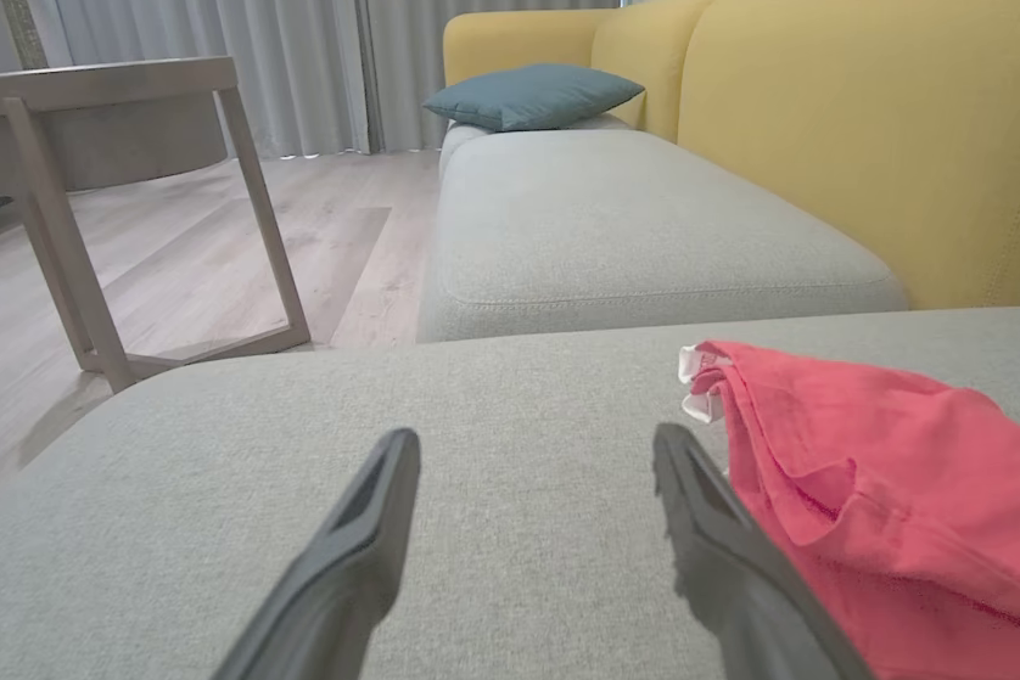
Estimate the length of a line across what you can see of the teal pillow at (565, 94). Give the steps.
Actual span ≈ 64.3 cm
Endpoints: (425, 107), (643, 87)
Span in pixels = √((643 − 425)² + (107 − 87)²) = 219 px
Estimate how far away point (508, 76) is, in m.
1.715
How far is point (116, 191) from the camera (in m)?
2.771
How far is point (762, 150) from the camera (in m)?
1.078
